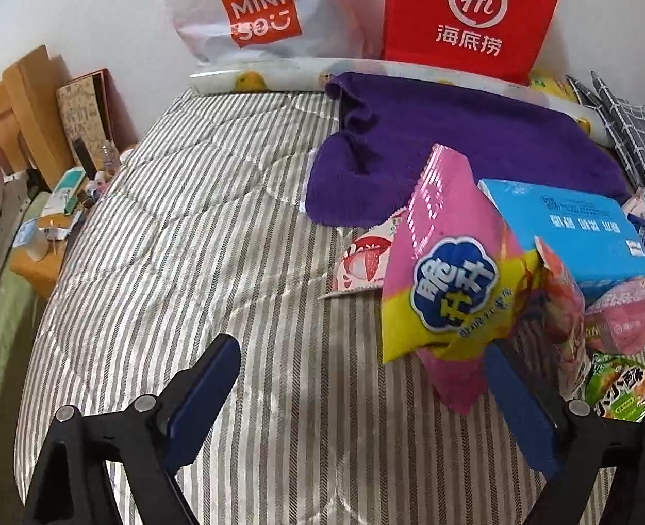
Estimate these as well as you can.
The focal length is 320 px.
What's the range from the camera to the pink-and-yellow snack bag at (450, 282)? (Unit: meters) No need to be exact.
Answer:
About 0.12m
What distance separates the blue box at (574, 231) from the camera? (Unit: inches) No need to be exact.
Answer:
About 6in
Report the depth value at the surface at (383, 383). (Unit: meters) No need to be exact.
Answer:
About 0.17m
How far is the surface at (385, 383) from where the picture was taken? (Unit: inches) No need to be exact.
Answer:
About 7in
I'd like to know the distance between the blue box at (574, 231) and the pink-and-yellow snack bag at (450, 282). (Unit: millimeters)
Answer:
About 126mm
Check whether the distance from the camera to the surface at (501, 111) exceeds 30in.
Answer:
No
